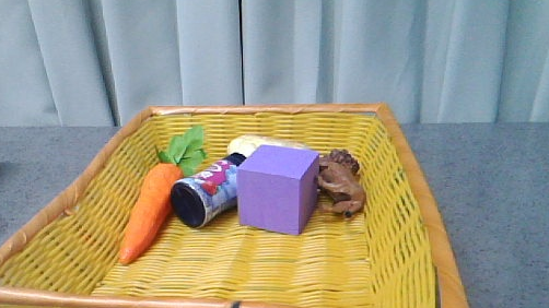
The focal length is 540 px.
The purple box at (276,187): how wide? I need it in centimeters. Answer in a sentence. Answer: Width-wise, the purple box at (276,187) comes in at 7.7 cm.
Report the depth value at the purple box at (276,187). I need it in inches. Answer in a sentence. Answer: From the lens, the purple box at (276,187) is about 18.6 in away.
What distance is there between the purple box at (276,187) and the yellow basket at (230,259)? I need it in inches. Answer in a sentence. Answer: distance from the purple box at (276,187) to the yellow basket at (230,259) is roughly 3.0 in
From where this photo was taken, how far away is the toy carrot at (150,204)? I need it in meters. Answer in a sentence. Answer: The camera is separated from the toy carrot at (150,204) by 0.498 m.
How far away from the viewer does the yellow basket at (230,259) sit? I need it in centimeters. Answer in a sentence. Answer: The yellow basket at (230,259) has a depth from the camera of 45.9 cm.
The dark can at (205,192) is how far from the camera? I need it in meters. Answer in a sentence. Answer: The camera is separated from the dark can at (205,192) by 0.492 m.
